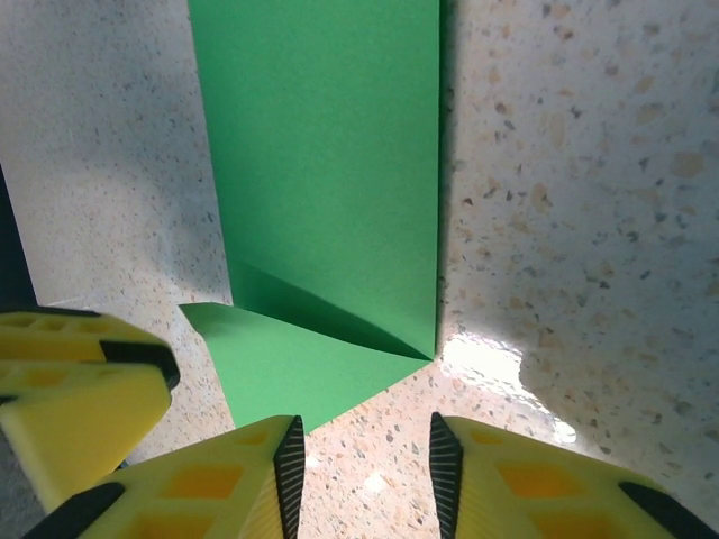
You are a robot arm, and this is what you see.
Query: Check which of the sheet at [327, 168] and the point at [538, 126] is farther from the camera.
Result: sheet at [327, 168]
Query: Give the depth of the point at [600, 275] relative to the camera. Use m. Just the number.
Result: 0.083
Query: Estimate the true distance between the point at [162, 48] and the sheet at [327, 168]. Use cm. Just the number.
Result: 11.2
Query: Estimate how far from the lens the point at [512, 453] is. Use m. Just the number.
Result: 0.071
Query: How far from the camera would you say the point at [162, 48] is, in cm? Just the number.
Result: 18.2
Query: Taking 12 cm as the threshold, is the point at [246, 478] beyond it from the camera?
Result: no
